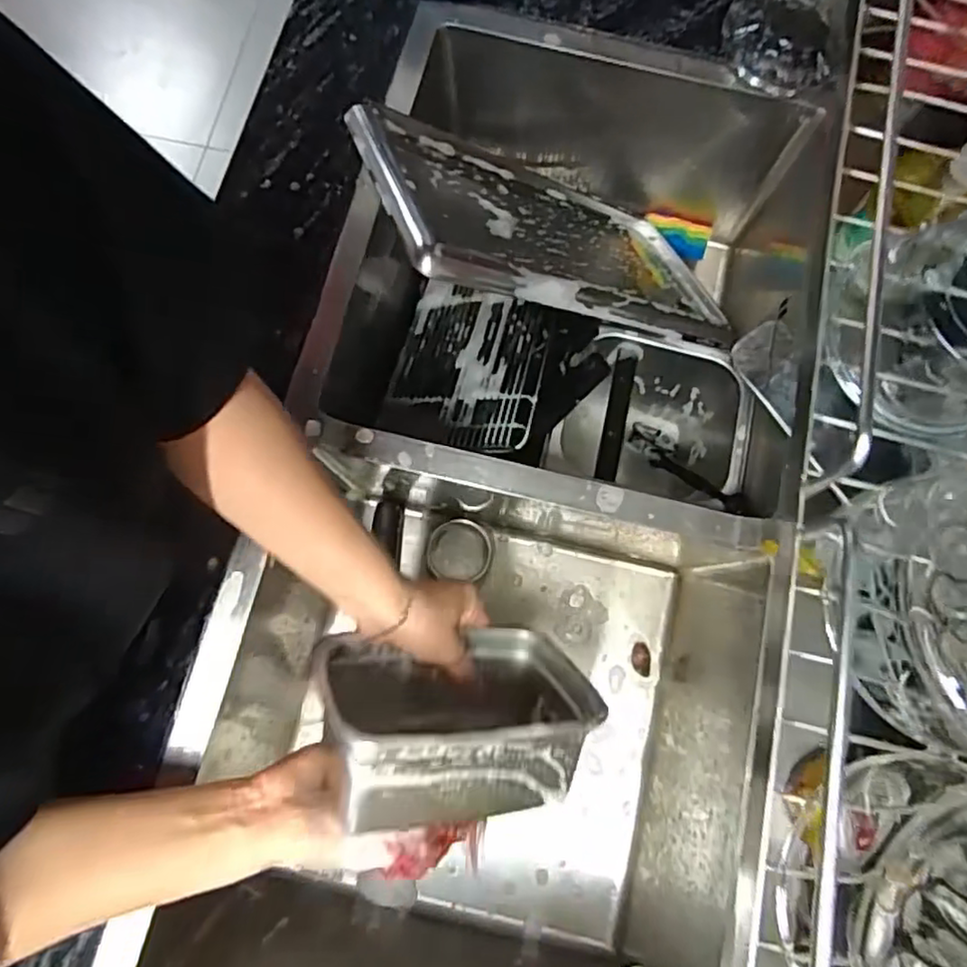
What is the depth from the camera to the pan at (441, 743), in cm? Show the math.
Edge pixels: (323, 715), (607, 715)
True size across the view ≈ 19.6 cm
Apparent size = 607 - 323 = 284 px
Focal length ≈ 640 px
Distance from the camera = focal length × true size / apparent size = 640 × 19.6 / 284 = 44.2 cm
